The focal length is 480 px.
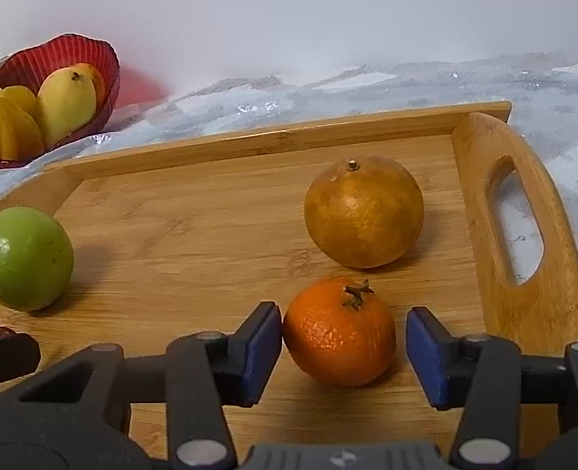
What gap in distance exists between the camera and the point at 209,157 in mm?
358

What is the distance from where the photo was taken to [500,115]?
293mm

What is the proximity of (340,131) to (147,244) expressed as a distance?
0.490 ft

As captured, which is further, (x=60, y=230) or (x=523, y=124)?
(x=523, y=124)

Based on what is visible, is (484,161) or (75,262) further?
(75,262)

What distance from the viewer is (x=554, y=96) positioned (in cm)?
36.2

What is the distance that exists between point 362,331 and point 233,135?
0.241 meters

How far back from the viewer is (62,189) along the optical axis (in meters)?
0.378

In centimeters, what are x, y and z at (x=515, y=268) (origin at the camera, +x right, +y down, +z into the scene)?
(9.7, 1.6, 19.3)

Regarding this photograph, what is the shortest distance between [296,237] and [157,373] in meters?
0.171

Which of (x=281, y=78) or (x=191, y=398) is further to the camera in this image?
(x=281, y=78)

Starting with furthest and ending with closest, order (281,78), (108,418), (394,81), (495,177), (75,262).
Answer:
1. (281,78)
2. (394,81)
3. (75,262)
4. (495,177)
5. (108,418)

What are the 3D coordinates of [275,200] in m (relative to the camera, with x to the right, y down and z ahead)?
(-0.008, -0.021, 0.294)

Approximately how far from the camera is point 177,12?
59.6 centimetres

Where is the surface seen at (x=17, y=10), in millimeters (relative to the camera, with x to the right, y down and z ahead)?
(-442, -339, 621)

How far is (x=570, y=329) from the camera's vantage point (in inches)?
5.38

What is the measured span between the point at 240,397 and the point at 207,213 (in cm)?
21.1

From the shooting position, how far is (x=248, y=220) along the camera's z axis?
0.930 feet

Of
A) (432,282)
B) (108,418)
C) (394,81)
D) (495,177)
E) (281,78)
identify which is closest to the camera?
(108,418)

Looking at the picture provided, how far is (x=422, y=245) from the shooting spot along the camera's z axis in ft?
0.754

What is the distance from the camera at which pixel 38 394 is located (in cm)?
7.6

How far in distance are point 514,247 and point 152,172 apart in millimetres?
274

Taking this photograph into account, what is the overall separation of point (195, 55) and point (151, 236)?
41.9 centimetres
